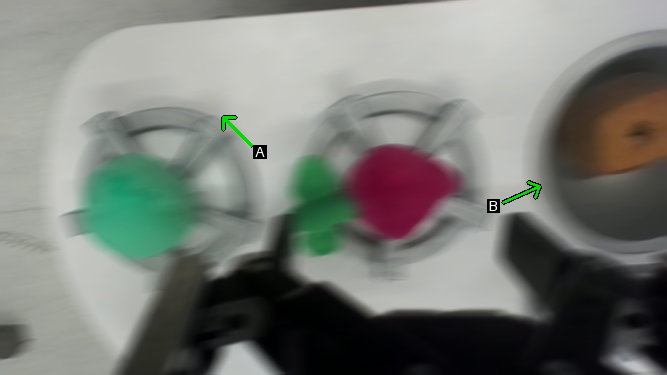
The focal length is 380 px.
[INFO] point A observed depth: 29.0cm.
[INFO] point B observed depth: 28.1cm.
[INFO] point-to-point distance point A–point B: 24.0cm.
